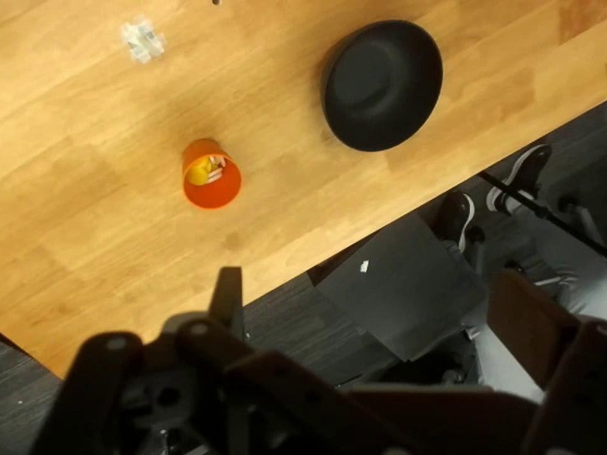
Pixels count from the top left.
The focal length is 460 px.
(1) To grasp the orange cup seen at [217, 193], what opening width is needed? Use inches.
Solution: 3.0 in
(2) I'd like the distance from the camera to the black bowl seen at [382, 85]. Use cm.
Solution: 66.9 cm
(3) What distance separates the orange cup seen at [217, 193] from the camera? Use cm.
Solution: 62.0 cm
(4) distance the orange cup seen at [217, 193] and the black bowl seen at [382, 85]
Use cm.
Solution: 28.6 cm
